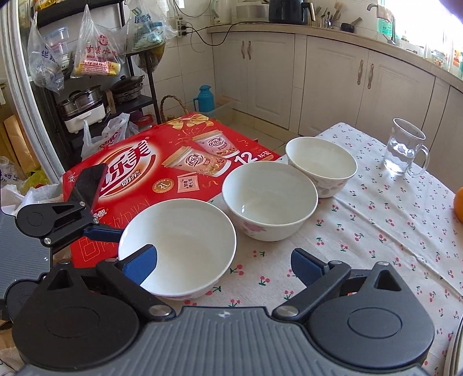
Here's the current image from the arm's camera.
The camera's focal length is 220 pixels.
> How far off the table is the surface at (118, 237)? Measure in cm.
About 5.5 cm.
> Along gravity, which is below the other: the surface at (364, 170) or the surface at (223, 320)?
The surface at (364, 170).
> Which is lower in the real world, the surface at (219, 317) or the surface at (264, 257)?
The surface at (264, 257).
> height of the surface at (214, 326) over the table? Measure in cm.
About 15.6 cm.
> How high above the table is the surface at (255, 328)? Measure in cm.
About 15.6 cm.
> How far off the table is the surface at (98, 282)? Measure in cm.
About 14.1 cm.
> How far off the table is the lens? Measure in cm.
About 21.6 cm.
